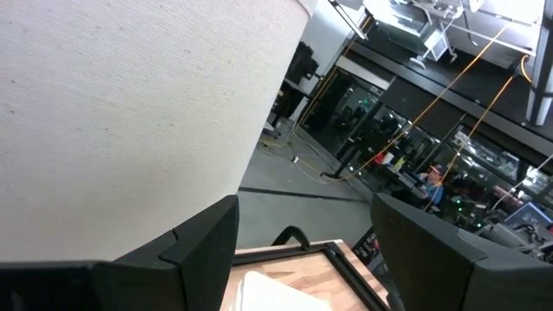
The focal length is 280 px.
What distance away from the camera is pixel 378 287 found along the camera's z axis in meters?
0.931

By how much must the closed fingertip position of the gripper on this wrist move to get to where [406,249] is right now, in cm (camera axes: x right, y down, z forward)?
(2.7, 0.7, -2.8)

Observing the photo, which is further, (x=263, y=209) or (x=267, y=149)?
(x=267, y=149)

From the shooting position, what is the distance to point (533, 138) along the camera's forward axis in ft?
13.053

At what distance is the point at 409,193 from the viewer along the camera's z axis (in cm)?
441.5

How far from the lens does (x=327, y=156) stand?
5.216m

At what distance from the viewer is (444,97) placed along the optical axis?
176.18 inches

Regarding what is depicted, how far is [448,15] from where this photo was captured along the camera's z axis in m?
3.488

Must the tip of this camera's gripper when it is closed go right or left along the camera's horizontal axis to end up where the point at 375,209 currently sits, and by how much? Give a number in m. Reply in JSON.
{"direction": "right", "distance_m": 0.025}

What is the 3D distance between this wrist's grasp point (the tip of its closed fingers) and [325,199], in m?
3.824

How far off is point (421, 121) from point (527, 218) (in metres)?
2.273

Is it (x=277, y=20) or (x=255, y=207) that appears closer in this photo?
(x=277, y=20)

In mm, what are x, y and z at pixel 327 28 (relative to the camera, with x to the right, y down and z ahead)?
(801, -2137, 4598)

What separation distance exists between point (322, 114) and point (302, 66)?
3.741ft

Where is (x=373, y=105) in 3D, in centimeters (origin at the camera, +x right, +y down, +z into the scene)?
(164.2, -91.6, 486.4)

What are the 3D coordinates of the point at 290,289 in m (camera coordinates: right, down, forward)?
(0.020, 0.232, 0.491)

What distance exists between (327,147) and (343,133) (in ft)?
1.241

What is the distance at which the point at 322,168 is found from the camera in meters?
4.916

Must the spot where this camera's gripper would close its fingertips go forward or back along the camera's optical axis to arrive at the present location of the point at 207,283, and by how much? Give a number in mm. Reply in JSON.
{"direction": "back", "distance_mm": 36}

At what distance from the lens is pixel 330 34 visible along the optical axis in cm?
466.4

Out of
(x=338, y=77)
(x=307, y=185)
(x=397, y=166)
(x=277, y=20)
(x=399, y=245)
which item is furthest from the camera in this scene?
(x=338, y=77)

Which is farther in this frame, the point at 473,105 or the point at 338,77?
the point at 338,77

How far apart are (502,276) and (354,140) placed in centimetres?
501.9

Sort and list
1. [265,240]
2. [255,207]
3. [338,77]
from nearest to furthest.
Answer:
1. [265,240]
2. [255,207]
3. [338,77]

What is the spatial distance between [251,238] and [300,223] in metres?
0.814

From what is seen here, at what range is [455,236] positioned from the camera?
0.226 feet

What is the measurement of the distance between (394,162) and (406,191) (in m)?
0.496
